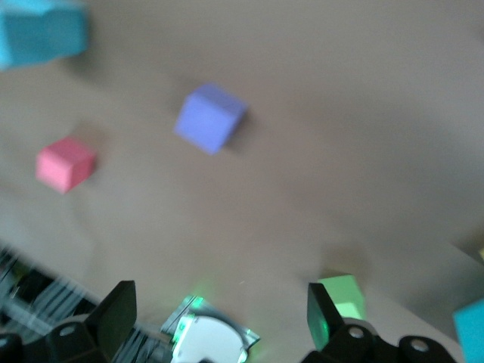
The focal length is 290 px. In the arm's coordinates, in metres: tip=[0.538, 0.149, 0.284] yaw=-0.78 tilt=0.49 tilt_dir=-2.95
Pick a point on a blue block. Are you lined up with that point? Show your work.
Blue block: pixel (41, 30)
Spot straight below the gripper: (292, 127)
Gap right in the picture ~ -0.317 m
Gap up in the picture ~ 0.123 m
Picture right, in the arm's axes = (cos(yaw), sin(yaw)) = (cos(-0.78), sin(-0.78)) = (0.711, -0.703)
Picture up, in the arm's axes = (-sin(yaw), cos(yaw)) = (0.703, 0.711)
Move = gap right * picture right + gap up * picture up = -0.317 * (0.711, -0.703) + 0.123 * (0.703, 0.711) = (-0.139, 0.310) m
Target = tip + move = (0.538, 0.149) + (-0.139, 0.310) = (0.399, 0.459) m
Length of the move = sqrt((-0.139)**2 + 0.310**2) = 0.340 m
Lined up (within 0.02 m)? 0.340 >= 0.02, so no
